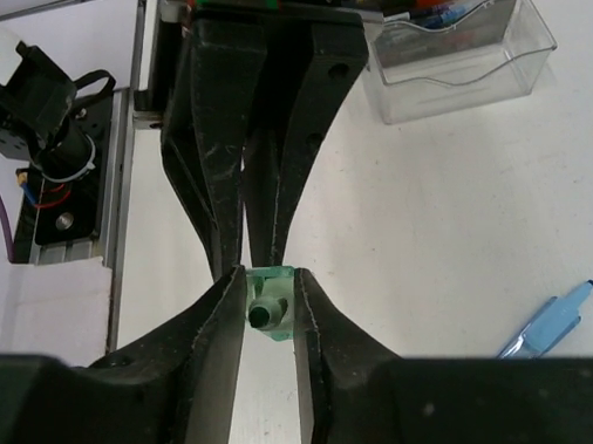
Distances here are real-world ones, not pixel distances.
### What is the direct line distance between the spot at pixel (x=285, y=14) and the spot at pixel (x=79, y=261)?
About 39.8 centimetres.

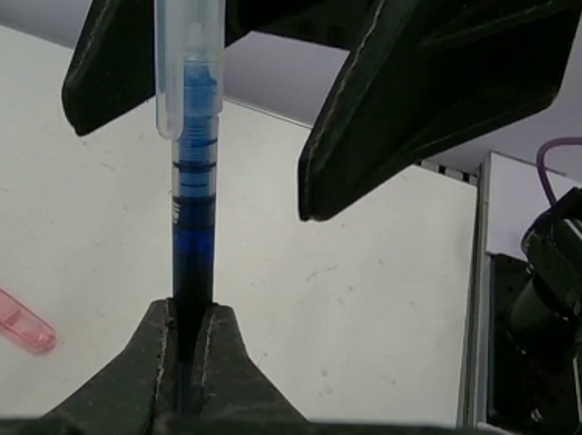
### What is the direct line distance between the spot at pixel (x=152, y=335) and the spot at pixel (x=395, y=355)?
About 42.0 centimetres.

